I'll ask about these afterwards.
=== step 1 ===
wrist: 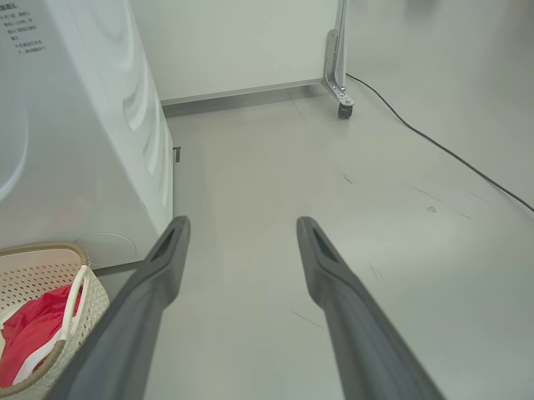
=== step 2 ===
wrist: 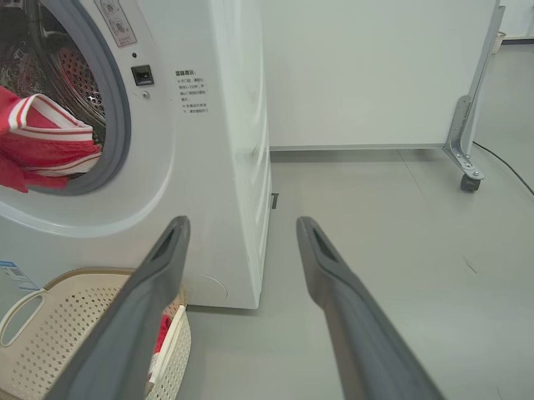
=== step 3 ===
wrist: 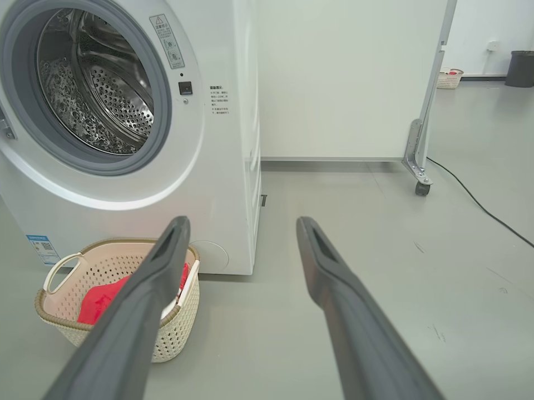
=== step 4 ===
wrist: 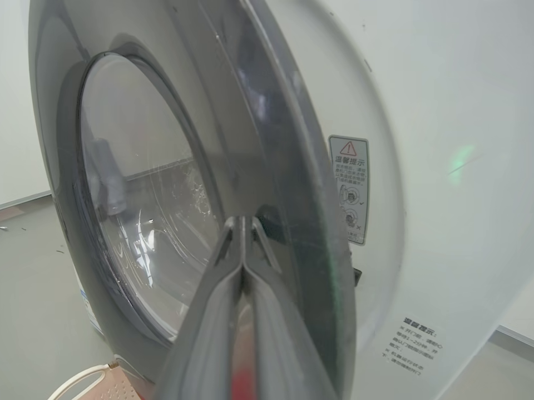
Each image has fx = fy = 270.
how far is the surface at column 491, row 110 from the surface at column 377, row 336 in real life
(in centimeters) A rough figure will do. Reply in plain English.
A string stretched from the surface at column 377, row 336 to the surface at column 491, row 110 would measure 14 centimeters.
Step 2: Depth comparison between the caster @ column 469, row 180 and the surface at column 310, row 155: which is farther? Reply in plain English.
Of the two, the caster @ column 469, row 180 and the surface at column 310, row 155, the farther is the surface at column 310, row 155.
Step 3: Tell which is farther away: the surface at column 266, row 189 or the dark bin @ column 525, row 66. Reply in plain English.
Of the surface at column 266, row 189 and the dark bin @ column 525, row 66, the more distant from the viewpoint is the dark bin @ column 525, row 66.
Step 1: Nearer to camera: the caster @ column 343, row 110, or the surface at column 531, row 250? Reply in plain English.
In the depth comparison of the caster @ column 343, row 110 and the surface at column 531, row 250, the closer one is the surface at column 531, row 250.
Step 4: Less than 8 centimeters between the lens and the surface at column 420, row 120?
No.
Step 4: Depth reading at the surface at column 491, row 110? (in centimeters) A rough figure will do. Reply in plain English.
The surface at column 491, row 110 lies at roughly 12 centimeters from the camera.
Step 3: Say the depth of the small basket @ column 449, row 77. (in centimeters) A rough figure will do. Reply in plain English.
The small basket @ column 449, row 77 appears at a camera distance of 252 centimeters.
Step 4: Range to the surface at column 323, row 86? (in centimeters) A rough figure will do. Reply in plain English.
From the lens, the surface at column 323, row 86 is about 16 centimeters away.
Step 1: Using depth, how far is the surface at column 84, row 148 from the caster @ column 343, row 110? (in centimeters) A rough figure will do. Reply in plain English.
A straight line from the surface at column 84, row 148 to the caster @ column 343, row 110 would be 77 centimeters long.
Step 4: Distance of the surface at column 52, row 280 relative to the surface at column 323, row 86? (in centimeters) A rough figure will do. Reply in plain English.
The actual distance between the surface at column 323, row 86 and the surface at column 52, row 280 is close to 82 centimeters.
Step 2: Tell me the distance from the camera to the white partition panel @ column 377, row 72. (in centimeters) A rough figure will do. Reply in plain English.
In camera coordinates, the white partition panel @ column 377, row 72 has a depth of 80 centimeters.
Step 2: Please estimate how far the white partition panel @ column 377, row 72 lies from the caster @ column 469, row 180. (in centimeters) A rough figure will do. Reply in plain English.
Measured point to point, the white partition panel @ column 377, row 72 and the caster @ column 469, row 180 are 39 centimeters apart.
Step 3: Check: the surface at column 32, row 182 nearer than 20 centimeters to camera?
No.
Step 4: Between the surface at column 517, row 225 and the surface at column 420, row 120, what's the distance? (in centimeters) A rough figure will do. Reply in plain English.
From the surface at column 517, row 225 to the surface at column 420, row 120 it is 6 centimeters.
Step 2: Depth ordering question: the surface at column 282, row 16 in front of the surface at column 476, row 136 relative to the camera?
Yes.
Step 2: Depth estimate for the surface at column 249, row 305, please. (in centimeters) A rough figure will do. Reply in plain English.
From the lens, the surface at column 249, row 305 is about 50 centimeters away.
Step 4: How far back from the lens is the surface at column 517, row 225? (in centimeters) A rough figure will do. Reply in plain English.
By my estimate, the surface at column 517, row 225 is 13 centimeters from the camera.
